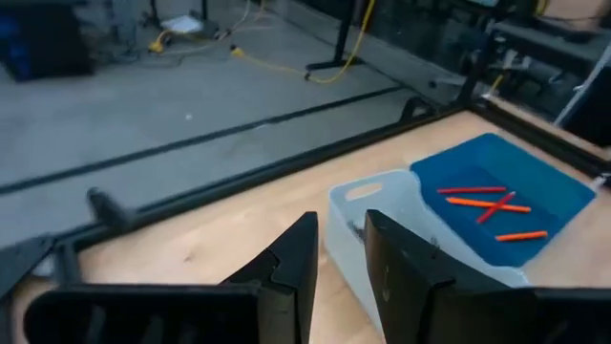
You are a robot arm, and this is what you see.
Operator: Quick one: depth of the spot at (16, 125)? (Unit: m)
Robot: The spot at (16, 125) sits about 1.789m away.
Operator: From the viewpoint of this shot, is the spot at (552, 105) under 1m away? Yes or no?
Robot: no
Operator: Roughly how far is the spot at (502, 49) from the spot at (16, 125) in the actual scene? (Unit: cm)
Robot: Around 249.8cm.
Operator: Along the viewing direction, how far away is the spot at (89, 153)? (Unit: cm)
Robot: Approximately 170.0cm.
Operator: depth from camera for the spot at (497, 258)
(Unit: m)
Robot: Close to 0.370m.
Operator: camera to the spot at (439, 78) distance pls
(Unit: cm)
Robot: Around 331.8cm.
